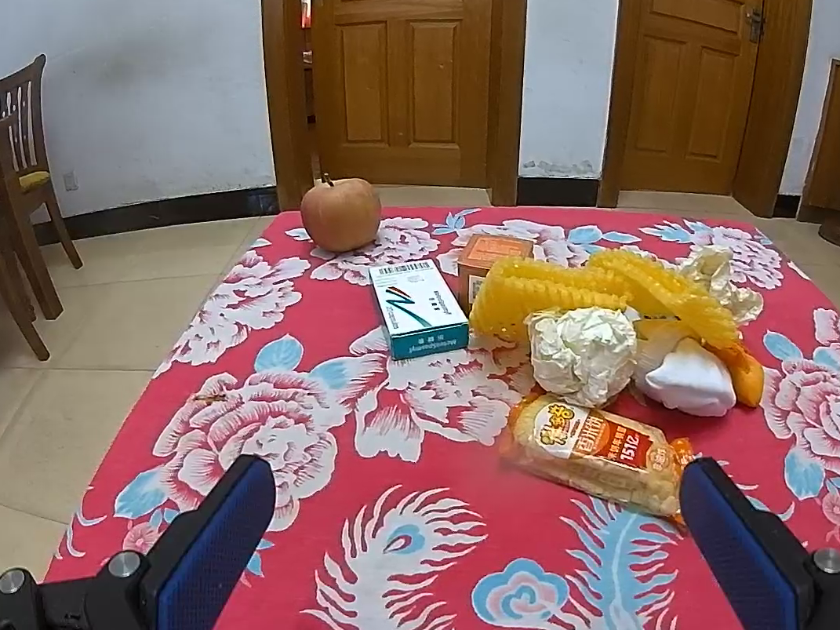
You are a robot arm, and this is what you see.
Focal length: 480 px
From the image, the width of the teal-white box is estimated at 1.9 inches.
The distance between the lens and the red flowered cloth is 6.4 inches.
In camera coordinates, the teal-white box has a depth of 11.6 inches.
